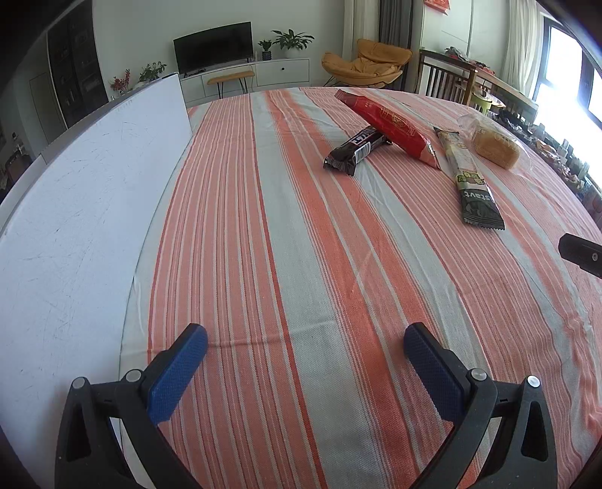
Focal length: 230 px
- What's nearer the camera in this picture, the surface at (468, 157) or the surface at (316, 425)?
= surface at (316, 425)
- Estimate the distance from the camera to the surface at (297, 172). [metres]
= 0.193
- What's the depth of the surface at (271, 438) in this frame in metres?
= 0.080
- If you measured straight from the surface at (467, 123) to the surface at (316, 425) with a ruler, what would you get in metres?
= 0.408
